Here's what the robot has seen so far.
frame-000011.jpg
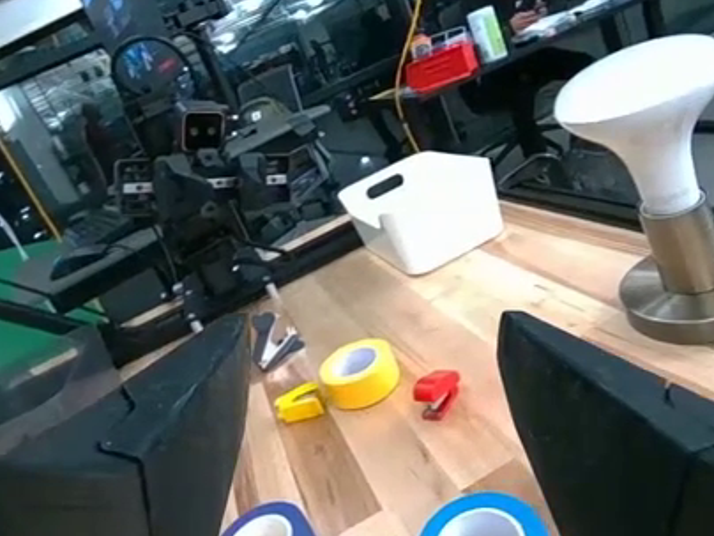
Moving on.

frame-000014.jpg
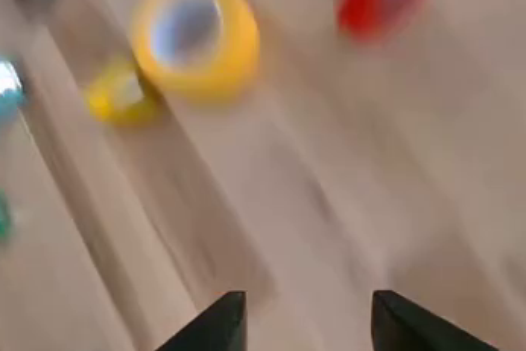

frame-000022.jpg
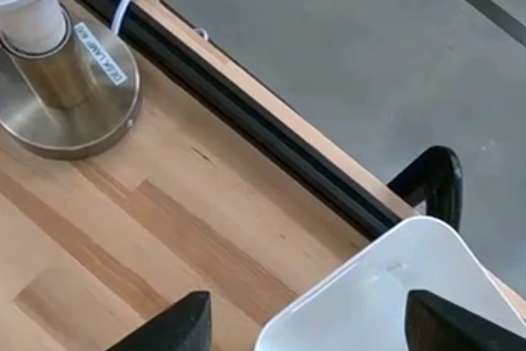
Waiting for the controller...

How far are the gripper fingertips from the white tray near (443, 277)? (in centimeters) 21.5cm
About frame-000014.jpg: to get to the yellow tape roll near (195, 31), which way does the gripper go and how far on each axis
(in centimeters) left by 5.1cm, up by 6.0cm, forward by 19.0cm
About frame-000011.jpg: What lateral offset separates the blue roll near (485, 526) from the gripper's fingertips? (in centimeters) right by 6.5cm
